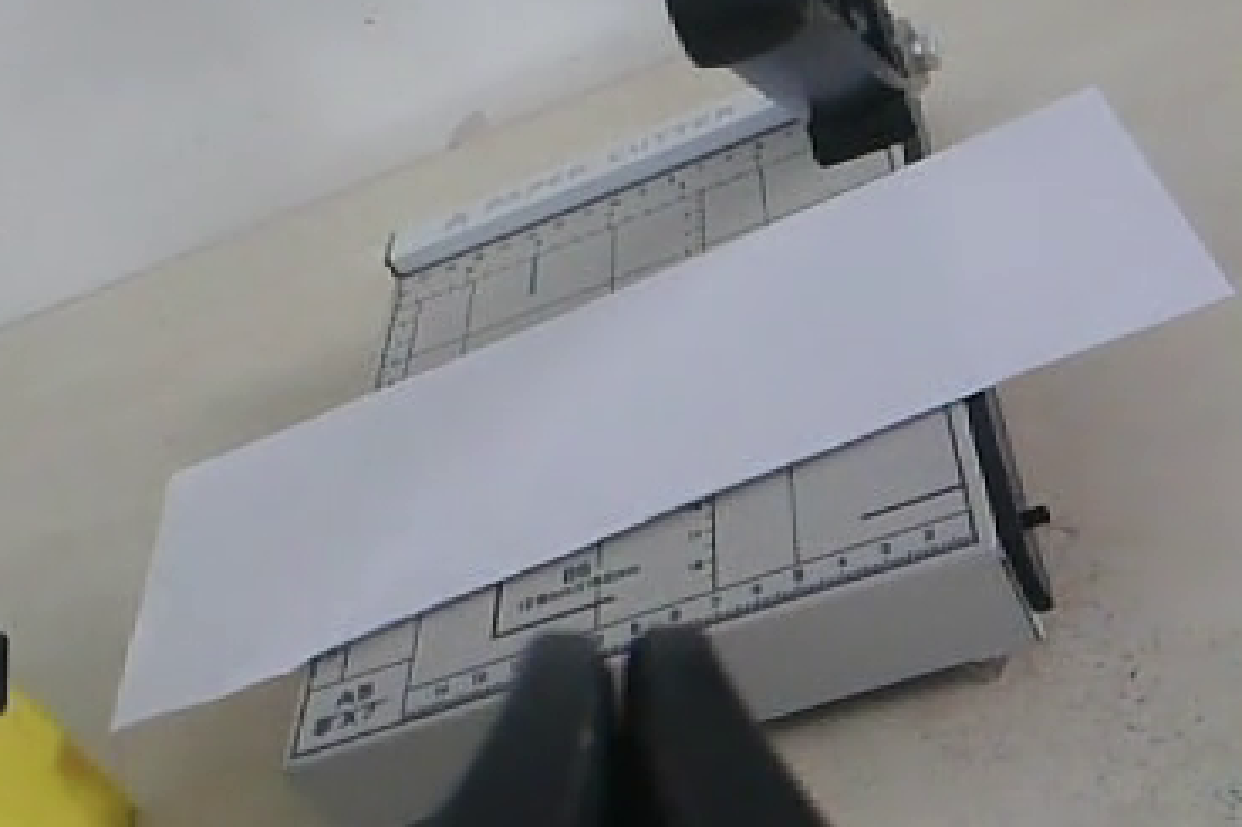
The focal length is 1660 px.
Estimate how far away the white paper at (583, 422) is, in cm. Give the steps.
True span ≈ 30.0 cm
Endpoints: (147, 597), (1162, 191)
Span in the image = √((1162 − 147)² + (597 − 191)²) = 1093 px
Distance from the camera = focal length × true span / span in the image = 1660 × 30.0 / 1093 = 45.6 cm
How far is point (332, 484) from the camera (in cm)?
47.9
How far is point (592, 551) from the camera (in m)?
0.41
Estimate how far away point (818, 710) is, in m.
0.39
